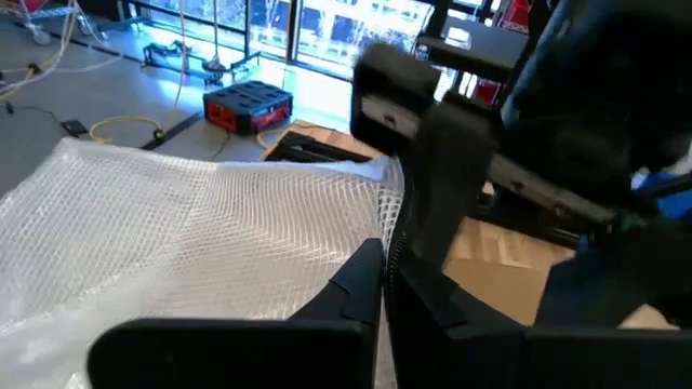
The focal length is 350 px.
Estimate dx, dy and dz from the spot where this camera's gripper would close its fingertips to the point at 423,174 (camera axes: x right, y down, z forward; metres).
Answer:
(0.019, -0.028, 0.027)

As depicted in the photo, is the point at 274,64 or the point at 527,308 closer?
the point at 527,308

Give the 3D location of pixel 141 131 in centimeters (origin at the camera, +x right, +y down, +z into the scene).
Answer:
(-118.6, -38.0, 197.9)

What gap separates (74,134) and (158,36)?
5.273 ft

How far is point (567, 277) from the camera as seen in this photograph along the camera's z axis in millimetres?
143

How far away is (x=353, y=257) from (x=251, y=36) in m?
3.449

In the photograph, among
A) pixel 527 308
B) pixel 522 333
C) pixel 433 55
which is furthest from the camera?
pixel 433 55

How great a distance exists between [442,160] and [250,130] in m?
2.176

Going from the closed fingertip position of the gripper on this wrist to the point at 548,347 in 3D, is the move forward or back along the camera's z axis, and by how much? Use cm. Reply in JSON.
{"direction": "back", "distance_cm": 7.5}

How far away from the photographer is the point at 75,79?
89.13 inches

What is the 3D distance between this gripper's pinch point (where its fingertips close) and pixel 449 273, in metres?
0.461

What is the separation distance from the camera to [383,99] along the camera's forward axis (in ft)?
0.486

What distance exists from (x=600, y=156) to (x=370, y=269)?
0.102 meters

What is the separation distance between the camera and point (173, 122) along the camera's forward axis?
2124 millimetres

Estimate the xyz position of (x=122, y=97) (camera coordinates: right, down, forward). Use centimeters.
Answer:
(-145.0, -64.1, 221.8)

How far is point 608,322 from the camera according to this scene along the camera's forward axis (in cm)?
11.4

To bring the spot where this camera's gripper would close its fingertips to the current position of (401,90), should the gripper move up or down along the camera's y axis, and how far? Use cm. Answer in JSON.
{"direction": "up", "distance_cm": 6.2}

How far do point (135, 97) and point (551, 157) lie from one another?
2.656 m

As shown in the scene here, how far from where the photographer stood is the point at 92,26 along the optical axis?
2767mm

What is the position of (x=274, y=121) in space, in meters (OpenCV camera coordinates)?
(-0.506, -0.515, 2.356)

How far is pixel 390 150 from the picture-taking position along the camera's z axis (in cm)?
17.9

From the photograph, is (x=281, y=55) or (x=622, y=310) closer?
(x=622, y=310)

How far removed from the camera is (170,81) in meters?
2.537

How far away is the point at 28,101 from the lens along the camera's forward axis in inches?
77.48

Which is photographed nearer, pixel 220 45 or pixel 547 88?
pixel 547 88

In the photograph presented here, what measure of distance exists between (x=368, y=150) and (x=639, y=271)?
67.0 cm

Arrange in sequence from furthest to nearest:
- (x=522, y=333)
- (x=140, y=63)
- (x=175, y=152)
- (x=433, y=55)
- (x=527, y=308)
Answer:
(x=140, y=63), (x=175, y=152), (x=433, y=55), (x=527, y=308), (x=522, y=333)
